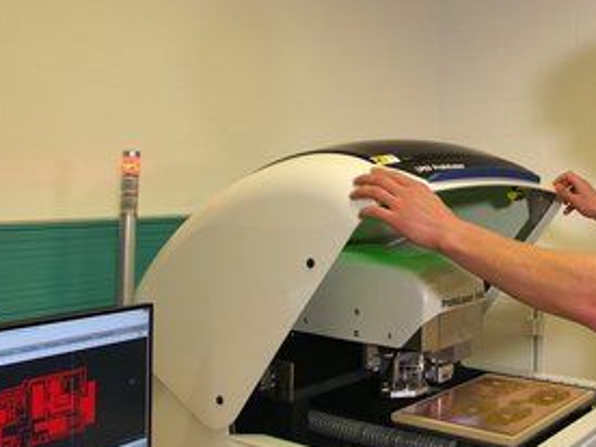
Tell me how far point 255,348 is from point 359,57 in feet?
3.97

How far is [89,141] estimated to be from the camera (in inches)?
61.8

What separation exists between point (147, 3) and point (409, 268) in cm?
93

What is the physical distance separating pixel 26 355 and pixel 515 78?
5.10ft

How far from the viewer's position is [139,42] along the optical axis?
5.36 ft

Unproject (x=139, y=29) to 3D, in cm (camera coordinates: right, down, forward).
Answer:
(-30, -41, 163)

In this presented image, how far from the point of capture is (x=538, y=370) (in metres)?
1.99

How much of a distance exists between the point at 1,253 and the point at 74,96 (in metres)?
0.33

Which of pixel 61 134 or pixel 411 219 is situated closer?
pixel 411 219

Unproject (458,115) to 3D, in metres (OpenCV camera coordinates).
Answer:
(0.53, -0.35, 2.25)

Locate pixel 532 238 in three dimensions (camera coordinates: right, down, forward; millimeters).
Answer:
(471, 33, 1354)

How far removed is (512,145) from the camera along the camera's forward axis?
2.10 meters

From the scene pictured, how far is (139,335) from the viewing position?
1.16 m

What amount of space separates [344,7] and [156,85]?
2.07ft

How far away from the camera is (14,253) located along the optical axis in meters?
1.43

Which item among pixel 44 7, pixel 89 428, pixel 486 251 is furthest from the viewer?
pixel 44 7

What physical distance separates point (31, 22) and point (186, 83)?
0.32 meters

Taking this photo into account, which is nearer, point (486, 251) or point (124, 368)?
point (486, 251)

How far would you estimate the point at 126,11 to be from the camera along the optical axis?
161 centimetres

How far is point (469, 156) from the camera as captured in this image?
1105 millimetres

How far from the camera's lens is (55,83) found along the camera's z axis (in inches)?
60.1

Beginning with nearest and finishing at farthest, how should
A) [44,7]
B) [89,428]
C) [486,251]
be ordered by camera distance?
[486,251] → [89,428] → [44,7]
